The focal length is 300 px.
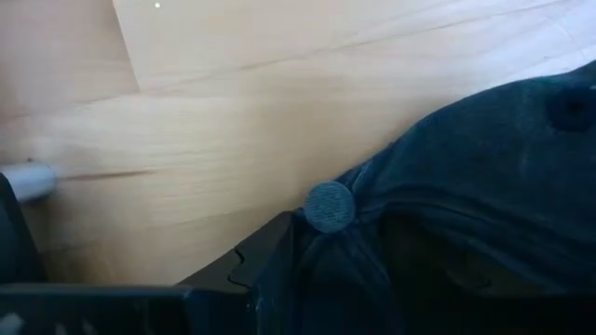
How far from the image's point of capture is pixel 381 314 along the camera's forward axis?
0.297ft

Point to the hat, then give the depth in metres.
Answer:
(466, 205), 0.087 metres

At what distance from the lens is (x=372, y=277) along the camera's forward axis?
0.296 feet

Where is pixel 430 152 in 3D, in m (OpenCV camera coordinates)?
(0.040, -0.006, 0.092)

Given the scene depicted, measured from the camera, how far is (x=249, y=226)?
0.350 ft

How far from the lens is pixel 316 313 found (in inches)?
3.79

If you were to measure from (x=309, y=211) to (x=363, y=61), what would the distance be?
5.2 cm

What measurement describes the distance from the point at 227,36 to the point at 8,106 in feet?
0.239

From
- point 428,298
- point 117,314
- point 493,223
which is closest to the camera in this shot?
point 117,314

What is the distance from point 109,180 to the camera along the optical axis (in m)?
0.101

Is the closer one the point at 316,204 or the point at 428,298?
the point at 428,298

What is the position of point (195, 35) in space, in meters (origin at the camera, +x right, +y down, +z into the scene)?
(-0.033, -0.042, 0.094)

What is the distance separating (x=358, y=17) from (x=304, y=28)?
0.70 inches

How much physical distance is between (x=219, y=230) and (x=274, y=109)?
4.6 cm

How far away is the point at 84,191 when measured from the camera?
102mm

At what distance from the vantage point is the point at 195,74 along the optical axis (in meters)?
0.096

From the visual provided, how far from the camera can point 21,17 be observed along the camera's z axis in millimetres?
90

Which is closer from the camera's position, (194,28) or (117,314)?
(117,314)
